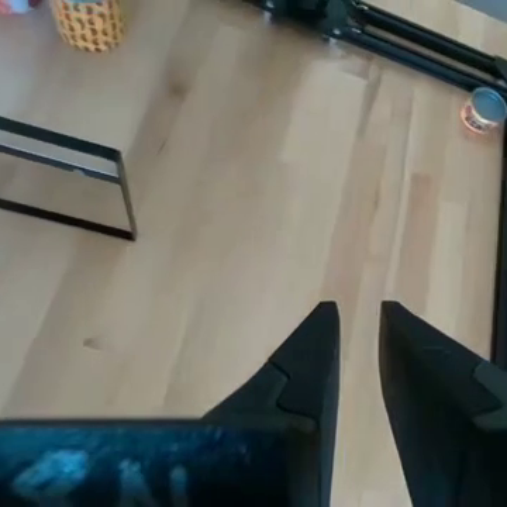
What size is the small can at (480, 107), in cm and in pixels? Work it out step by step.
Real span ≈ 6.1 cm
Opposite edges: (470, 98), (498, 125)
Span in the image = √((498 − 470)² + (125 − 98)²) = 39 px
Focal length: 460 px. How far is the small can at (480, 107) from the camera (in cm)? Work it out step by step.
Depth = focal length × real span / span in the image = 460 × 6.1 / 39 = 71.9 cm
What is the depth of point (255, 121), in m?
0.623
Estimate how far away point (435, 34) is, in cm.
75.1
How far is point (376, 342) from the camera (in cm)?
56.0
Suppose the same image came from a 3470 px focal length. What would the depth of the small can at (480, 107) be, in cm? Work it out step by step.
Depth = focal length × real span / span in the image = 3470 × 6.1 / 39 = 542.7 cm
